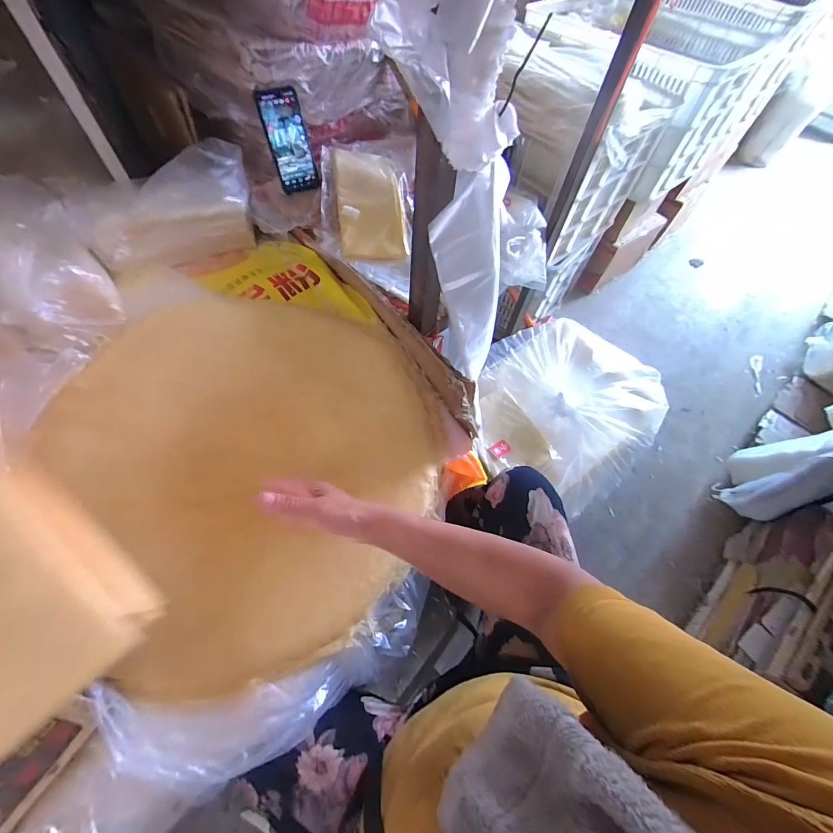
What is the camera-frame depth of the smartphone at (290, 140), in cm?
70.0
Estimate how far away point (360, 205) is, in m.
0.680
